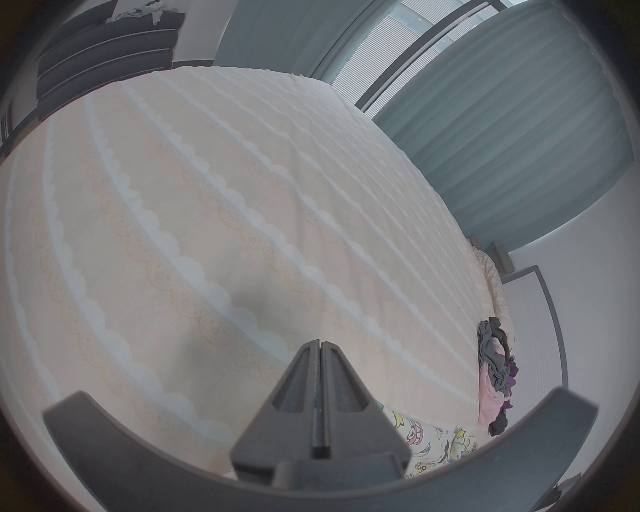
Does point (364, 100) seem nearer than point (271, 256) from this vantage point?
No

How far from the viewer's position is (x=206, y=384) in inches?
3.39

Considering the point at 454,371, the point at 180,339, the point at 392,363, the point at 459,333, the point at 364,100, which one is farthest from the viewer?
the point at 364,100

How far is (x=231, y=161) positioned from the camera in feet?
0.568

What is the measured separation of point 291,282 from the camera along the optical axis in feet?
0.513

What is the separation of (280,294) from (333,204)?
0.151m

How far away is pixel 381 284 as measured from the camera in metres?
0.227

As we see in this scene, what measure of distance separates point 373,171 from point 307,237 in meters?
0.320

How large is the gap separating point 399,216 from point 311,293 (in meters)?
0.301

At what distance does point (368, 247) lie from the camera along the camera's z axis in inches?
9.65

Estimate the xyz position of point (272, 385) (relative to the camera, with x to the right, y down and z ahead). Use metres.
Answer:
(-0.036, 0.098, 0.110)

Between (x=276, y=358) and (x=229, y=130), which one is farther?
(x=229, y=130)

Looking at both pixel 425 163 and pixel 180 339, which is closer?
pixel 180 339

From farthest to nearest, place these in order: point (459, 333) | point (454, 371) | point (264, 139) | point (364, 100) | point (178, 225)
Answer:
point (364, 100) > point (459, 333) > point (454, 371) > point (264, 139) > point (178, 225)

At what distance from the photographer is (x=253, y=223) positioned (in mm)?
158

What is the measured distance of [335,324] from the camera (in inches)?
6.42

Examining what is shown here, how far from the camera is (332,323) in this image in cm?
16.1

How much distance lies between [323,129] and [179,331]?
0.452 meters

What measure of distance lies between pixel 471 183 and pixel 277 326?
1.571 m

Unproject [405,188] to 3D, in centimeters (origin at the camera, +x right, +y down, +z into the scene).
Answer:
(27.5, -21.8, 49.9)

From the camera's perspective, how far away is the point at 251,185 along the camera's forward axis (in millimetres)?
175

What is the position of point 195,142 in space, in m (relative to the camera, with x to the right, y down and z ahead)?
(-0.147, -0.134, 0.154)

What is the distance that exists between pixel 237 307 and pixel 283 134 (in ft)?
0.919
